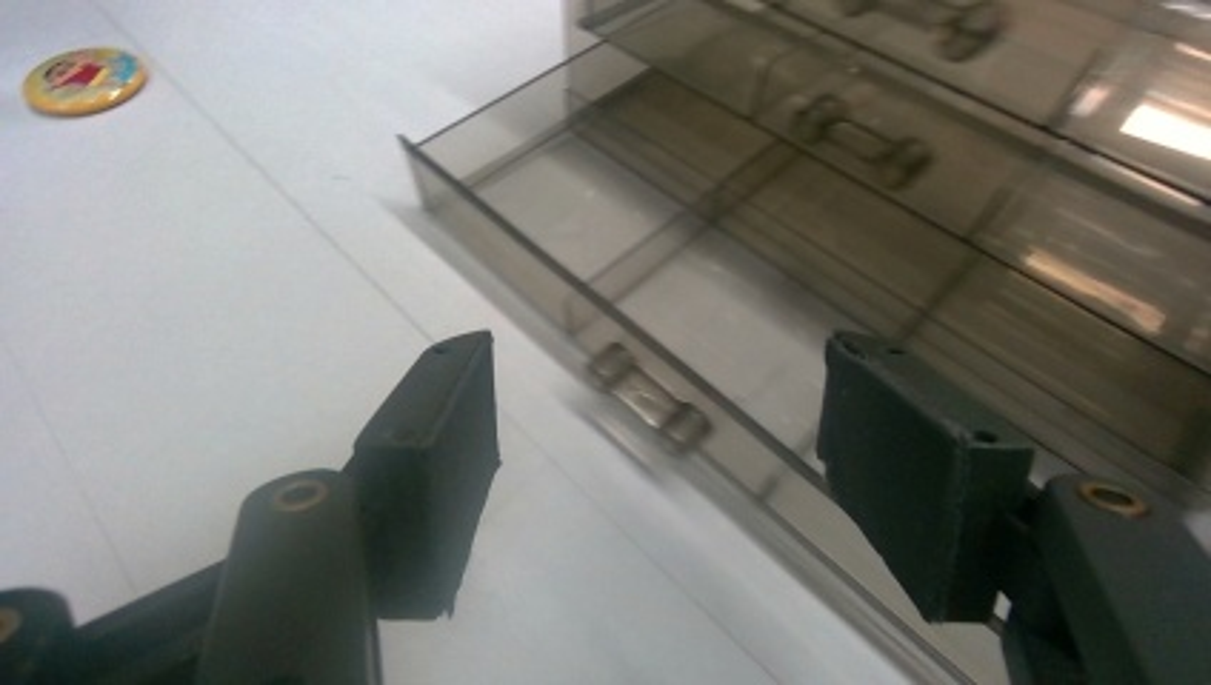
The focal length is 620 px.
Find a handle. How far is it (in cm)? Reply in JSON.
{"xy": [898, 158], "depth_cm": 15.8}
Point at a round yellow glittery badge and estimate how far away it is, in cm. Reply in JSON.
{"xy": [87, 78], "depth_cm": 25.2}
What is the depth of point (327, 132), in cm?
24.5
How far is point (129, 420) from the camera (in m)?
0.171
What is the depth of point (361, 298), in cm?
19.6
